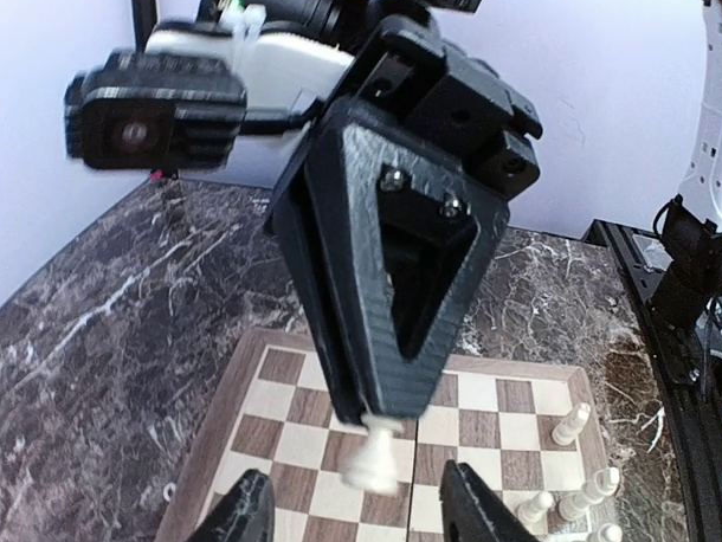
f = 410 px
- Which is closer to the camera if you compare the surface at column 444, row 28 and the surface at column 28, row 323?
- It looks like the surface at column 28, row 323 is nearer.
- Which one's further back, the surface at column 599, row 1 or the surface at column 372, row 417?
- The surface at column 599, row 1 sits farther back.
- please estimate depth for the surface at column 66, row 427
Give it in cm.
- Approximately 25.1 centimeters.
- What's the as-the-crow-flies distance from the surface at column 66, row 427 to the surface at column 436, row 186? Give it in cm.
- Roughly 32.9 centimeters in a straight line.
